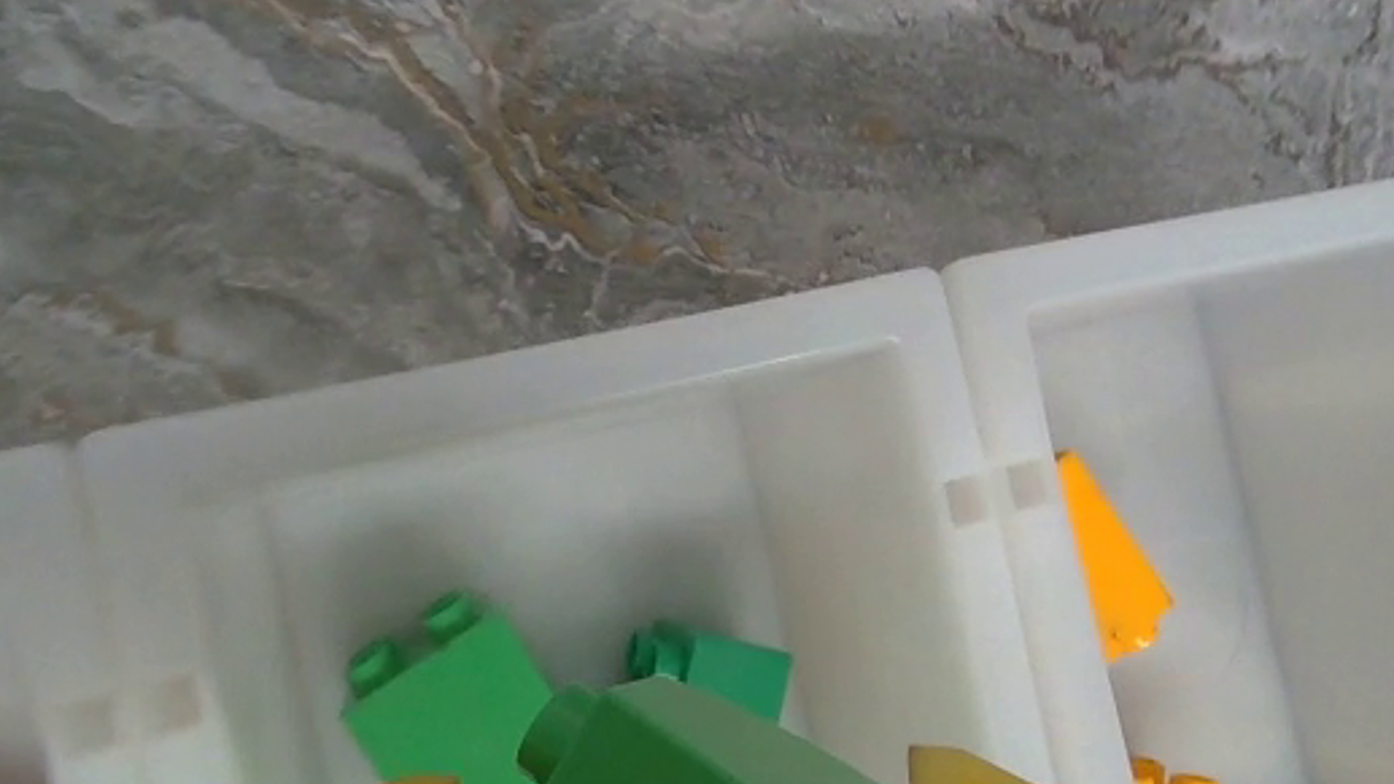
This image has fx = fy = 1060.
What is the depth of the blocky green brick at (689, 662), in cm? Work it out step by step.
Actual span ≈ 3.2 cm
Edge pixels: (628, 646), (784, 688)
Span in pixels = √((784 - 628)² + (688 - 646)²) = 162 px
Distance from the camera = focal length × actual span / span in pixels = 1060 × 3.2 / 162 = 20.9 cm
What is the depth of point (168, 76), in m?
0.21
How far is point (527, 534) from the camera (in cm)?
21.6
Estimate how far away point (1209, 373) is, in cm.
25.4
